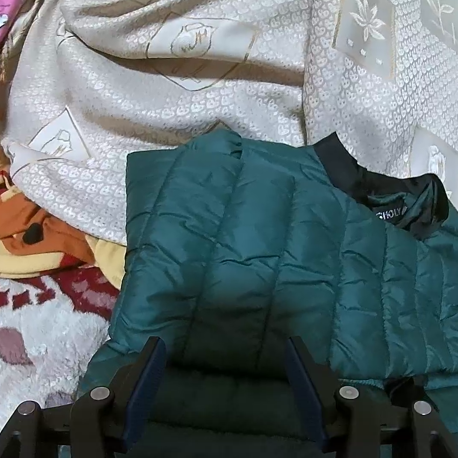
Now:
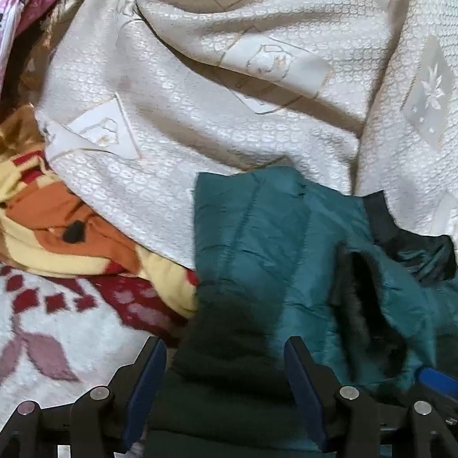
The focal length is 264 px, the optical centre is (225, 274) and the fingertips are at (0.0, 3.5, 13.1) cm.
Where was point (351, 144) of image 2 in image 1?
[294, 95]
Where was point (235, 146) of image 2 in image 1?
[165, 123]
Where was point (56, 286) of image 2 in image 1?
[23, 286]
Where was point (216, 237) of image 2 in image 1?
[138, 207]
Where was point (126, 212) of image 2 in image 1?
[71, 205]
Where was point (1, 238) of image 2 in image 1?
out of view
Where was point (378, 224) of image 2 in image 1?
[335, 168]
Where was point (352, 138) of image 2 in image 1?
[293, 89]
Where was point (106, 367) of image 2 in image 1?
[54, 350]
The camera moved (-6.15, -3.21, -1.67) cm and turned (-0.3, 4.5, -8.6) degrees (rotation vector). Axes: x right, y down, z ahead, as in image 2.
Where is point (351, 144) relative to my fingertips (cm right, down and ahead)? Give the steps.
Same point in image 1: (294, 95)
Lens distortion: too large to triangulate
Depth by eye ≈ 25.1 cm
Right of the camera ≈ 14.4 cm
Down from the camera ≈ -14.9 cm
Offset = (right, down, depth) - fingertips = (14.4, -14.9, 25.1) - (0.0, 3.5, 13.1) = (14.4, -18.4, 12.0) cm
Would closing now pinch that exact spot? no
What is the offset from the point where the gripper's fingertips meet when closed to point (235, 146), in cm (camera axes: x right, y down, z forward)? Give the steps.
Same point in image 1: (165, 123)
Lens distortion: too large to triangulate
Depth by eye ≈ 23.4 cm
Right of the camera ≈ 0.9 cm
Down from the camera ≈ -12.4 cm
Offset = (right, down, depth) - fingertips = (0.9, -12.4, 23.4) - (0.0, 3.5, 13.1) = (0.9, -15.9, 10.3) cm
Would closing now pinch that exact spot? no
